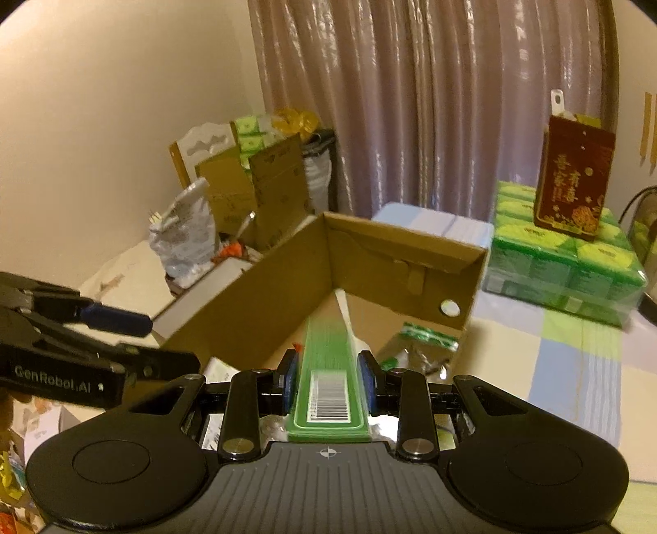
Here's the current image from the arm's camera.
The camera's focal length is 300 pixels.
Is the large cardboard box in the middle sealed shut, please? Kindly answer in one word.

No

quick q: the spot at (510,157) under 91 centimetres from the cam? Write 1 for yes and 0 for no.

0

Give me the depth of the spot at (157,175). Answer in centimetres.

Roughly 133.8 centimetres from the viewpoint.

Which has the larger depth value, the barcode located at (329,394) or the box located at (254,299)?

My answer is the box.

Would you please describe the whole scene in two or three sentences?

A black gripper reaches toward an open cardboard box, with a green packet bearing a barcode between its jaws. The box sits on a table with a pastel checked cloth, beside a pack of green packages with a brown-red packet on top. Behind are a shiny curtain, a plain wall and another cardboard box surrounded by assorted items.

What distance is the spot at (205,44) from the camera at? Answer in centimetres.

123.5 centimetres, roughly.

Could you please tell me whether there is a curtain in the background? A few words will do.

Yes, there is a curtain.

